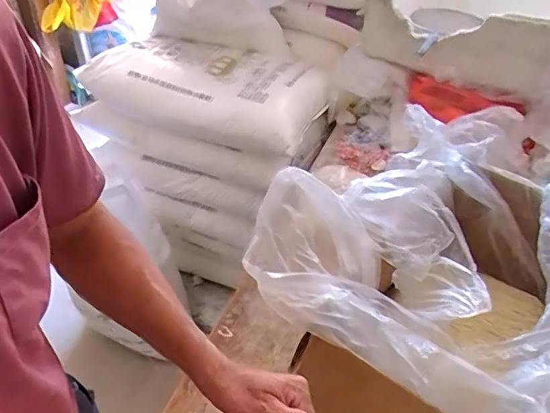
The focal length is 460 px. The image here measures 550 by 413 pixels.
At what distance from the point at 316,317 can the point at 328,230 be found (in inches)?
6.08

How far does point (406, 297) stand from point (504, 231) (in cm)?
30.3

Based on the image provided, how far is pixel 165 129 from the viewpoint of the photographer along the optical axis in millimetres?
1295

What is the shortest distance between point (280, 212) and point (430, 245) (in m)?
0.228

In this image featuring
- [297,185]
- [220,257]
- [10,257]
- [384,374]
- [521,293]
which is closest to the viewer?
[10,257]

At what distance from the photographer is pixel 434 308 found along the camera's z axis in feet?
1.960

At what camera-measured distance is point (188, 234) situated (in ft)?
4.968

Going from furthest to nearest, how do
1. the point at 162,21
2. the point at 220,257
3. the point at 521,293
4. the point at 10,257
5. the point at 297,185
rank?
the point at 220,257, the point at 162,21, the point at 521,293, the point at 297,185, the point at 10,257

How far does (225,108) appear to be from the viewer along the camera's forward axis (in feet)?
3.873

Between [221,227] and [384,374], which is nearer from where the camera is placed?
[384,374]

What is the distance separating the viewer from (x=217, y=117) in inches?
46.98

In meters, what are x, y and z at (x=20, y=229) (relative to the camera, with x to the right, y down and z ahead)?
(-0.162, 0.015, 0.296)

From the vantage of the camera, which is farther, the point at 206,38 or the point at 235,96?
the point at 206,38

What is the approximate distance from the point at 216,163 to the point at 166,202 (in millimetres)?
288

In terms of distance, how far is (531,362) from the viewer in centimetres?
55.5

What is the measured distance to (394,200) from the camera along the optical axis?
72.4cm

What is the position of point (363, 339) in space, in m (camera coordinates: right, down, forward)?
(0.112, 0.169, 0.588)

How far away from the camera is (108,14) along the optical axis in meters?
2.353

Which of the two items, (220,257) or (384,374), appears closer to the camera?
(384,374)

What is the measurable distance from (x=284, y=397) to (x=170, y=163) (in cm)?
96.9

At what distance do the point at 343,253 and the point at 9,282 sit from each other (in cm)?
49.7

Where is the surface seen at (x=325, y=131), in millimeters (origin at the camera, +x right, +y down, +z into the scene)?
(149, -220, 1361)

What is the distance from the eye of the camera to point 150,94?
4.153ft
